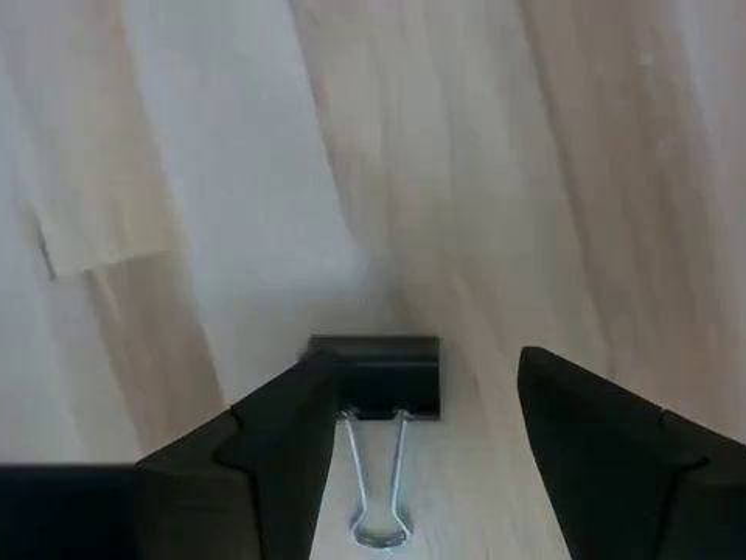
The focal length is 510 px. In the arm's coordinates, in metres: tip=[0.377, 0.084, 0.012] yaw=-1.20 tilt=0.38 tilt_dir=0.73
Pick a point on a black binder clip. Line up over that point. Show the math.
Black binder clip: at (375, 378)
Where the gripper would land: (434, 367)
Offset right in the image ≈ -0.014 m
Offset up in the image ≈ -0.003 m
Image right, in the arm's axes = (cos(yaw), sin(yaw)) = (cos(-1.20), sin(-1.20)) = (0.362, -0.932)
Image up, in the arm's axes = (-sin(yaw), cos(yaw)) = (0.932, 0.362)
Move = offset right · image right + offset up · image up = -0.014 · (0.362, -0.932) + (-0.003) · (0.932, 0.362) = (-0.008, 0.012) m
New position = tip + move = (0.377, 0.084) + (-0.008, 0.012) = (0.369, 0.096) m
Distance to move = √((-0.008)² + 0.012²) = 0.014 m
Lined up already (within 0.02 m)? 0.014 < 0.02, so yes
